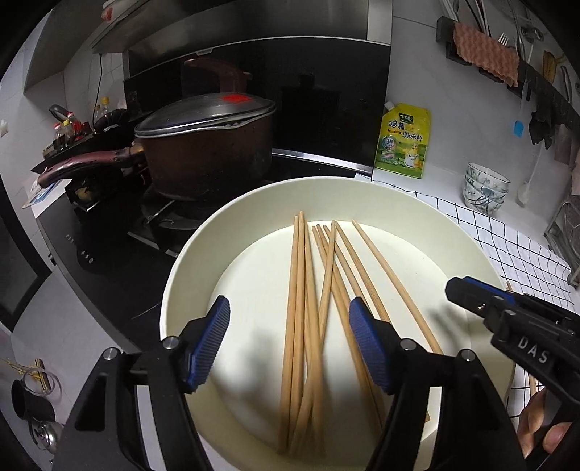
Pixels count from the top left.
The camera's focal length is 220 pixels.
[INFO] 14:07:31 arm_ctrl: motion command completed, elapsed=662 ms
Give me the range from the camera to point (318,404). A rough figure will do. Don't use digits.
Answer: twelve centimetres
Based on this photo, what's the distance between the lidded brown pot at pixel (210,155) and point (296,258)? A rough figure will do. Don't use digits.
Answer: fourteen centimetres
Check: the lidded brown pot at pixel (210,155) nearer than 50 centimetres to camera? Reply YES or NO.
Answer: YES
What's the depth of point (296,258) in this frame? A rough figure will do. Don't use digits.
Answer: twenty-two centimetres
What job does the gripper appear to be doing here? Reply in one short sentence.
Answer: It seems to be handling the thin wooden sticks.
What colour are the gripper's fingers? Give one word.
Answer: Black
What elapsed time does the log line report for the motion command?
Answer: 662 ms
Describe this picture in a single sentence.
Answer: Black gripper fingers reach over a large pale round container holding wooden sticks in a kitchen, with a stove behind it and another gripper at the right.
